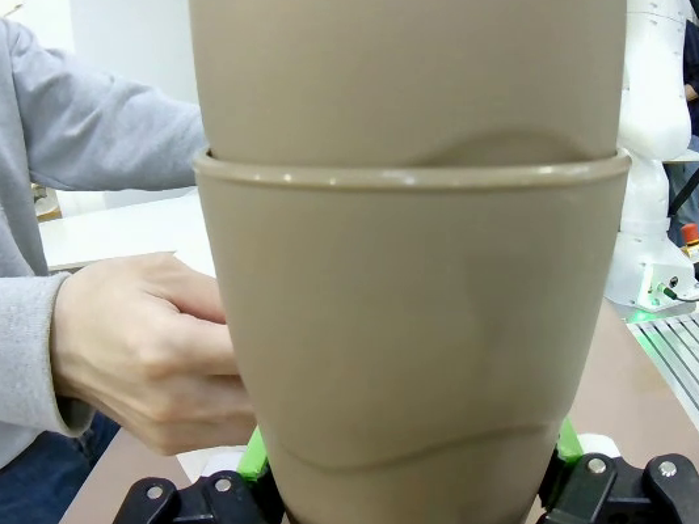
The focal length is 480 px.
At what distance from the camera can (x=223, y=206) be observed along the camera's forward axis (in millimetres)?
67

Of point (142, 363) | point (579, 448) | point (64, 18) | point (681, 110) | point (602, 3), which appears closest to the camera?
point (602, 3)

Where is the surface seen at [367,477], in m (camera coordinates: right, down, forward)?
(0.003, 0.038, 0.079)

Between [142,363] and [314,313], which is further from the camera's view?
[142,363]

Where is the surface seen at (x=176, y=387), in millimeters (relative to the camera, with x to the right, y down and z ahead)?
(-70, 50, 179)

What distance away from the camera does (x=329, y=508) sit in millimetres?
87

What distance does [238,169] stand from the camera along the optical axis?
6.4 centimetres

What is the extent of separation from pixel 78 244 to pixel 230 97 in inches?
56.68

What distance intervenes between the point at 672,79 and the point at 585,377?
1.759 feet

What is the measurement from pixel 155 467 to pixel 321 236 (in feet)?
1.501

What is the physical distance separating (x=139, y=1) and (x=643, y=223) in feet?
7.678

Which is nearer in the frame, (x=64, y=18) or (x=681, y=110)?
(x=681, y=110)

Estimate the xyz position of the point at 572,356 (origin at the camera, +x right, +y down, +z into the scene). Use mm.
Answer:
(38, 16, 75)

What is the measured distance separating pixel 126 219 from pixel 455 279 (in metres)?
1.623

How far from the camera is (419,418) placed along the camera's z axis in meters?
0.072

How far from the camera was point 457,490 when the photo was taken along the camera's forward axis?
0.079 metres

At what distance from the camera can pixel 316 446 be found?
3.16 inches

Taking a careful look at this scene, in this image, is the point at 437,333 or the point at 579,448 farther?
the point at 579,448

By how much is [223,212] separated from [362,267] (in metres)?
0.022

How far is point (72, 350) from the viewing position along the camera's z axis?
0.602ft

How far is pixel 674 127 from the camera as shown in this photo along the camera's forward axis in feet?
2.032

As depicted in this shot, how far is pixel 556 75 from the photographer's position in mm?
53

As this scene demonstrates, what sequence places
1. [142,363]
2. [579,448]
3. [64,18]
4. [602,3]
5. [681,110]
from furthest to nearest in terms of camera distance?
1. [64,18]
2. [681,110]
3. [142,363]
4. [579,448]
5. [602,3]
